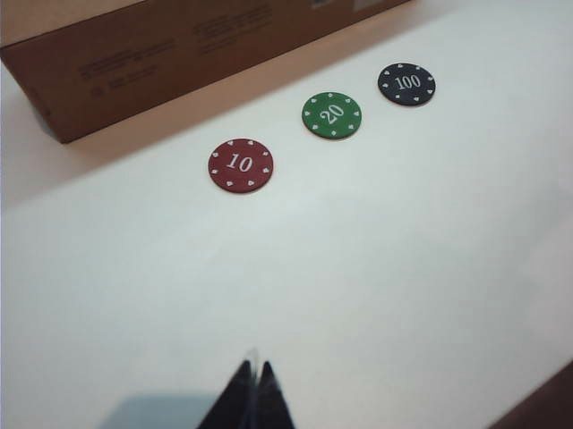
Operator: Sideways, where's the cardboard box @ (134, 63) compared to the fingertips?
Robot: Best guess: 8.3 cm left.
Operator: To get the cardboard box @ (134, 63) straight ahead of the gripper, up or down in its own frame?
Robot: You'd move up.
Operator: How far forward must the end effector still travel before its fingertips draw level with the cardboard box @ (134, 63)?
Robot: Around 17.9 cm forward.
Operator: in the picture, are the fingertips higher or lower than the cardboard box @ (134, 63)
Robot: In the picture, the fingertips appear lower than the cardboard box @ (134, 63).
